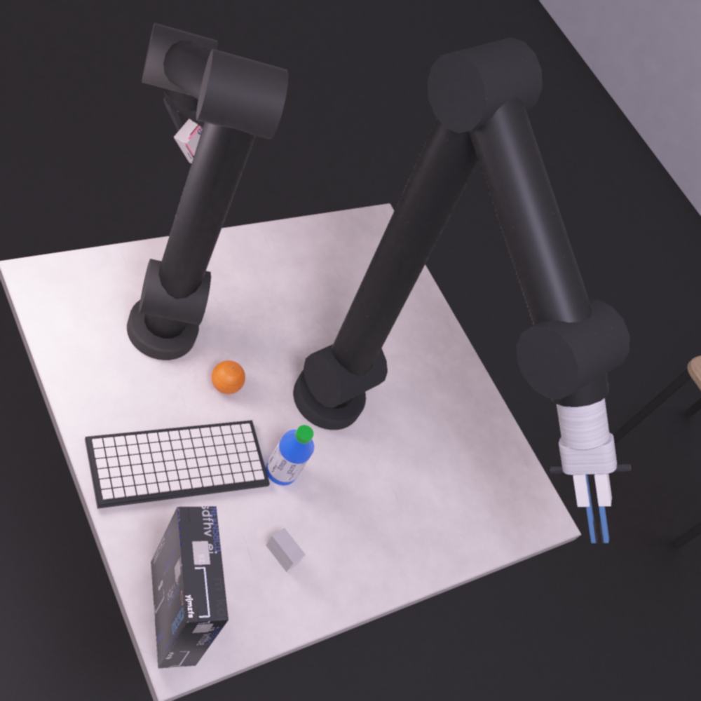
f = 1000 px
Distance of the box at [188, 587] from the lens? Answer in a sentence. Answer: I'd say 1.40 m.
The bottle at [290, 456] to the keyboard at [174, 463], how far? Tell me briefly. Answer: Roughly 0.20 m.
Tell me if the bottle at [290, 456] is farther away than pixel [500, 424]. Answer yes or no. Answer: No.
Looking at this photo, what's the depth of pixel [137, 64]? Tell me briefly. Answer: 3.50 m or so.
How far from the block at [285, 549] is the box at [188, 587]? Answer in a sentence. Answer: It's about 0.30 m.
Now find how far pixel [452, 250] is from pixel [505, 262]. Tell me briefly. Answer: approx 0.21 m
